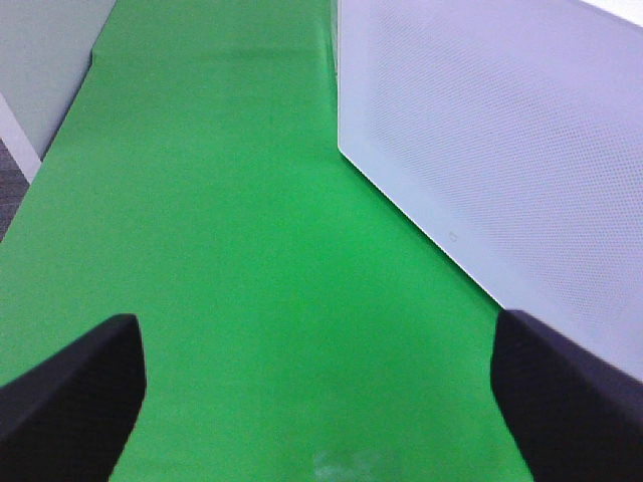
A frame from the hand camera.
Quick check: how far is the white perforated microwave panel at pixel (502, 132) from the spot at pixel (410, 318)? [m] Just the number.
0.175
Tell me the distance between the camera and the spot at pixel (201, 260). [m] Just the number.
0.476
Could you estimate how far the white perforated microwave panel at pixel (502, 132) is from the camera? [m] Just the number.
0.340
How much distance separates the camera from the spot at pixel (355, 446)? [m] Just the number.
0.360
